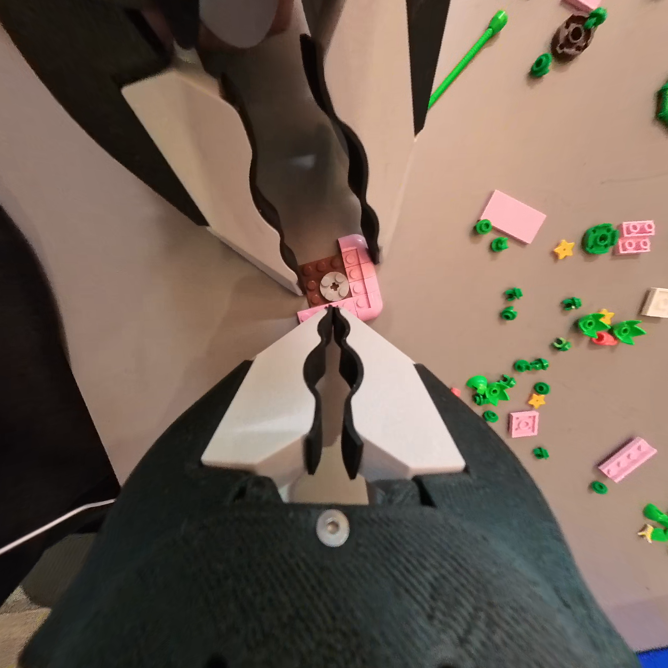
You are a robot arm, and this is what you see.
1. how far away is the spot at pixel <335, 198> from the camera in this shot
148 millimeters
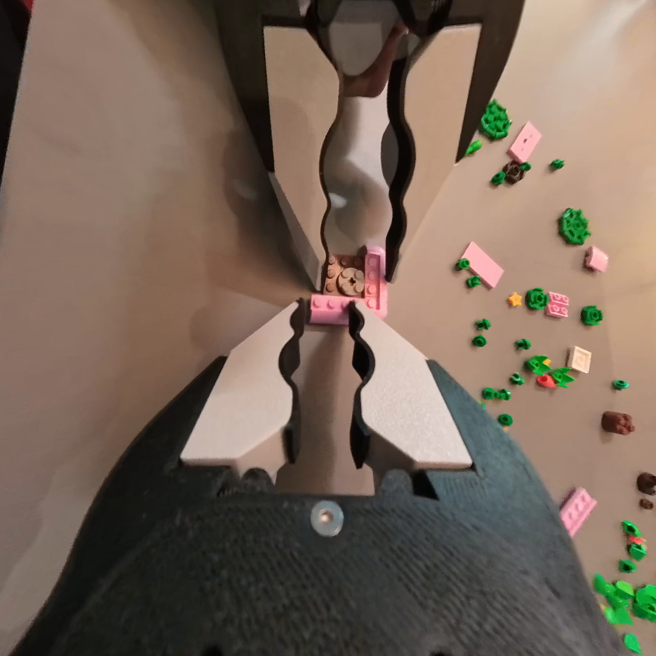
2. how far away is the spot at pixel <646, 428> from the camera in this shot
220 millimeters
